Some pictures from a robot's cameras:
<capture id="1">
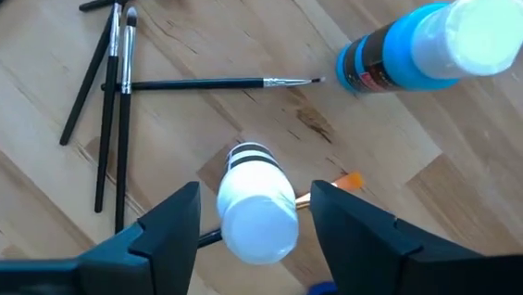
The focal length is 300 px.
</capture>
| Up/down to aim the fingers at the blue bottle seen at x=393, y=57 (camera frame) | up |
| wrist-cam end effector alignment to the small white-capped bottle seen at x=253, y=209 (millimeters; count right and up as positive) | -4, -2 |
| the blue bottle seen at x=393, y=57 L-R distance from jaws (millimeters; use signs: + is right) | 57 |
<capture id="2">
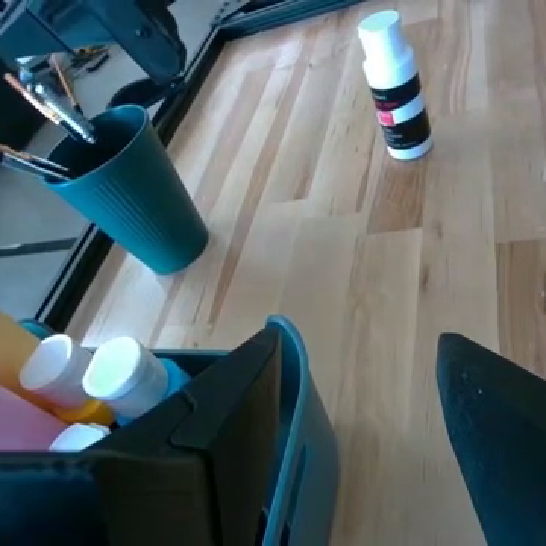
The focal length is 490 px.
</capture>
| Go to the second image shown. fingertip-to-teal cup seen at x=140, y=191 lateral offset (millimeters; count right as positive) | -126 |
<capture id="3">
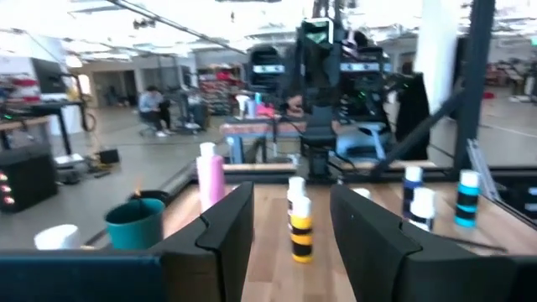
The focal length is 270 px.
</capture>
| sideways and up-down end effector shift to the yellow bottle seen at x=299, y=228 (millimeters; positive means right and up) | 34, -190 |
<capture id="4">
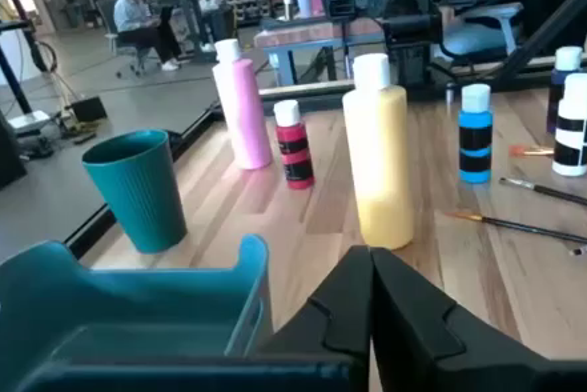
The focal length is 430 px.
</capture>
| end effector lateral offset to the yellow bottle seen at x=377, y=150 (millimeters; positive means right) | 26 |
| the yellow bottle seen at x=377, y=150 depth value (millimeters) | 339 |
